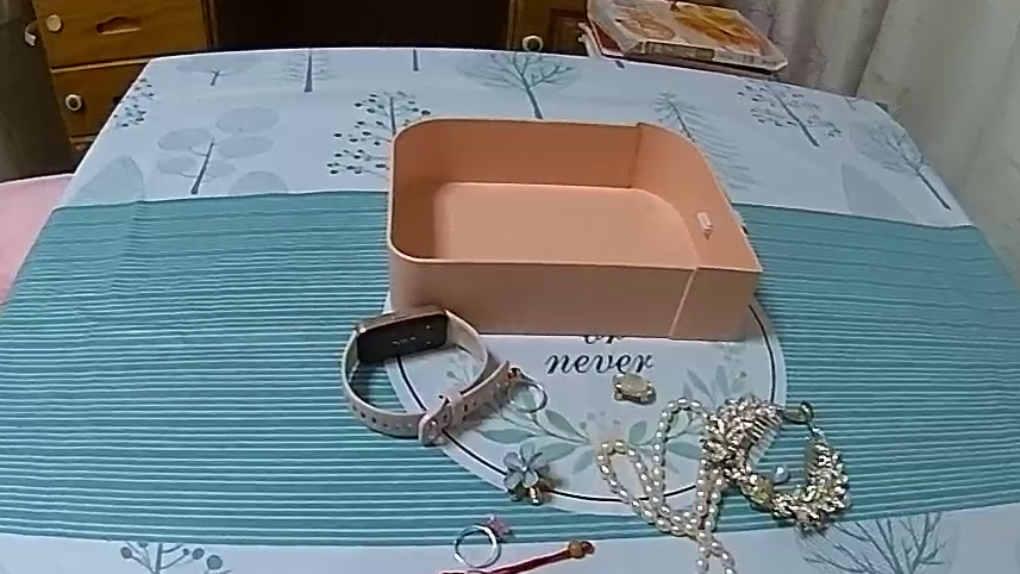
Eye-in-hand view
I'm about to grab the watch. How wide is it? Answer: 65 mm
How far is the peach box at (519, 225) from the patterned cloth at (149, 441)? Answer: 232 mm
